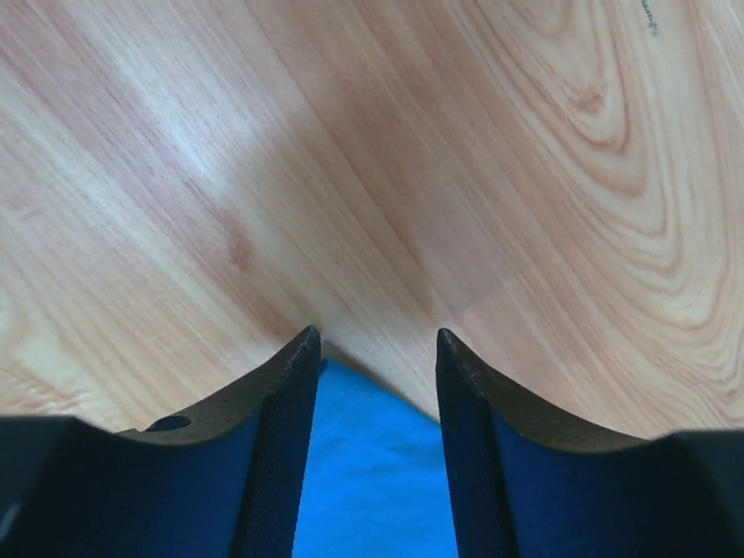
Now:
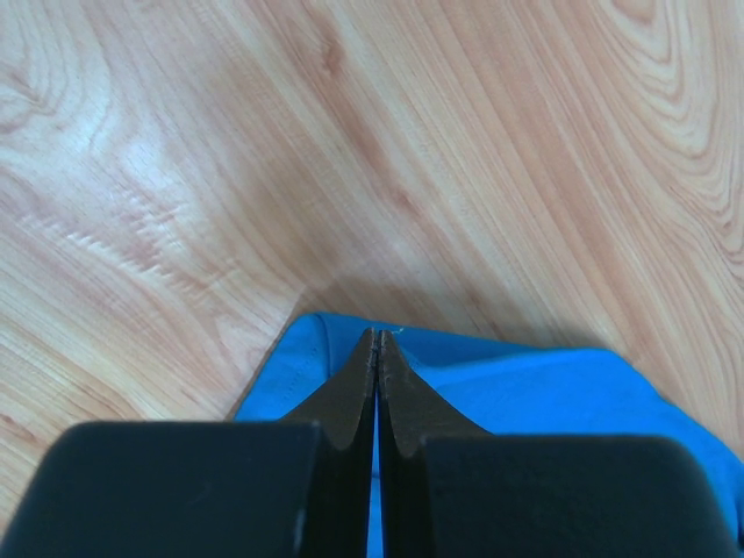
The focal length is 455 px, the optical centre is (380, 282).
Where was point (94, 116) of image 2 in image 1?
out of view
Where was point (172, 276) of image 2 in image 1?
hidden
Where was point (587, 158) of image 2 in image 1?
[554, 335]
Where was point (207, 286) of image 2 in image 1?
hidden
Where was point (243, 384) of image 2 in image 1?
hidden
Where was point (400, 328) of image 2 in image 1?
hidden
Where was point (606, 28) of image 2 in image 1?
[582, 202]
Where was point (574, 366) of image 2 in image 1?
hidden
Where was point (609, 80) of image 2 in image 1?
[585, 256]
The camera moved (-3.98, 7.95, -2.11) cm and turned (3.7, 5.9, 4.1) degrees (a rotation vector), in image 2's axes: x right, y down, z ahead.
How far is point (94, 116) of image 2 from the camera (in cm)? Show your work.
Match in image 1: out of view, so can't triangulate
Estimated depth ≈ 13.9 cm
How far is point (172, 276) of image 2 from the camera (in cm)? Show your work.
Match in image 1: hidden, so can't triangulate
Estimated depth ≈ 16.1 cm
